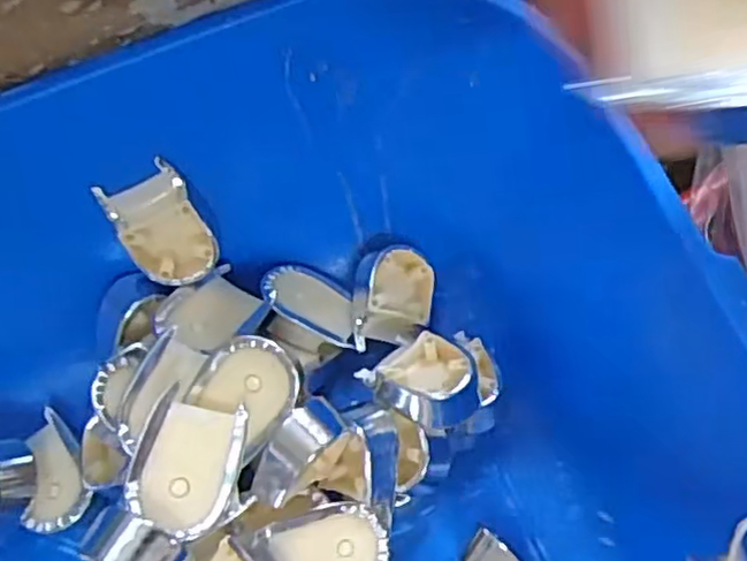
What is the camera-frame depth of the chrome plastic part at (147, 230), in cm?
41.6
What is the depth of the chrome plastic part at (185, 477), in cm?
36.8
